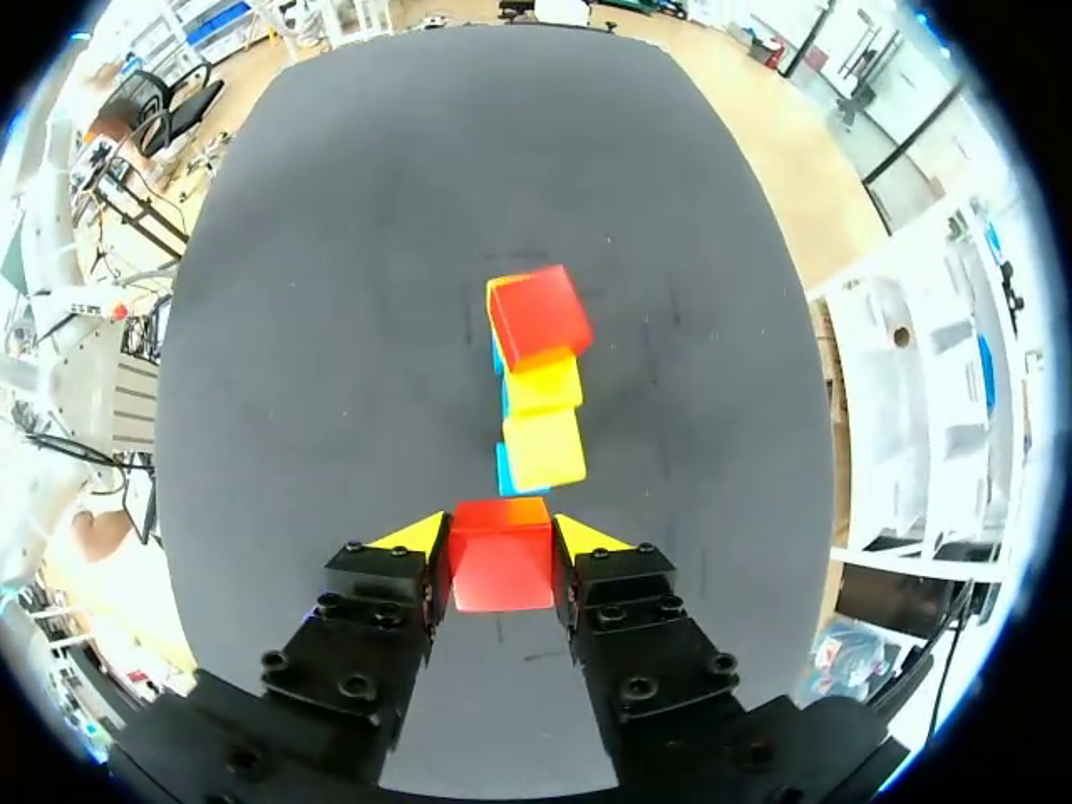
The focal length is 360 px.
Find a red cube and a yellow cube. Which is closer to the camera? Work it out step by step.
Red cube: at (541, 325), depth ≈ 12.5 cm
Yellow cube: at (545, 451), depth ≈ 14.7 cm
Depths: 12.5 < 14.7
Closer to the camera: red cube
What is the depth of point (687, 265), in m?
0.27
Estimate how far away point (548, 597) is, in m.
0.10
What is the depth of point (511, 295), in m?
0.13
